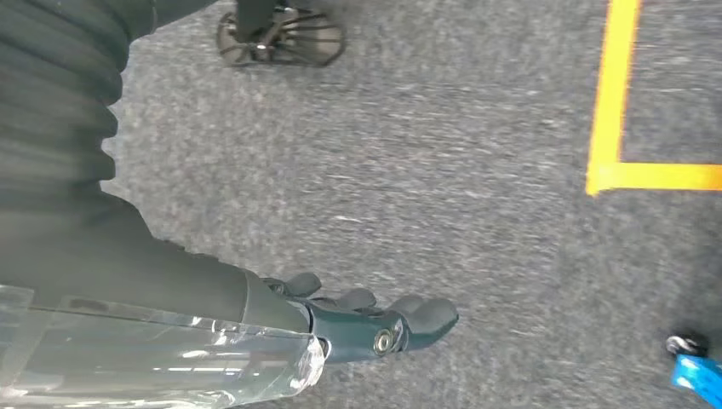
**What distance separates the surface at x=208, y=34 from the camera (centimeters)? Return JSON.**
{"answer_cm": 55.2}

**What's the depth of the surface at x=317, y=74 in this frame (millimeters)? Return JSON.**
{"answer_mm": 527}

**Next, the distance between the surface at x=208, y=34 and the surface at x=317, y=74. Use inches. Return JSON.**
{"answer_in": 7.3}

